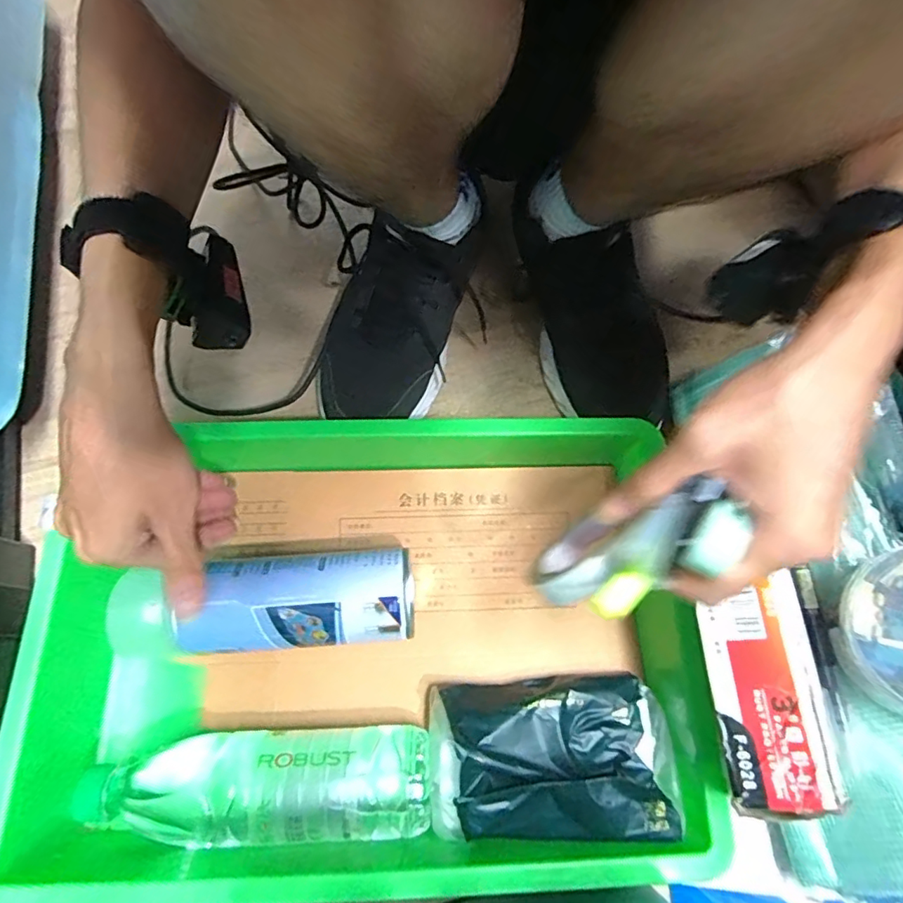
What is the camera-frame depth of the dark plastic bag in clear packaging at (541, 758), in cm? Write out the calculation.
Edge pixels: (431, 758), (674, 758)
Physical size across the view ≈ 16.2 cm
Size in the image = 674 - 431 = 243 px
Focal length ≈ 530 px
Depth = focal length · physical size / size in the image = 530 · 16.2 / 243 = 35.3 cm
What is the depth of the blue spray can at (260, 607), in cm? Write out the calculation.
Edge pixels: (139, 611), (414, 592)
Physical size across the view ≈ 19.7 cm
Size in the image = √((414 - 139)² + (611 - 592)²) = 276 px
Depth = focal length · physical size / size in the image = 530 · 19.7 / 276 = 37.8 cm
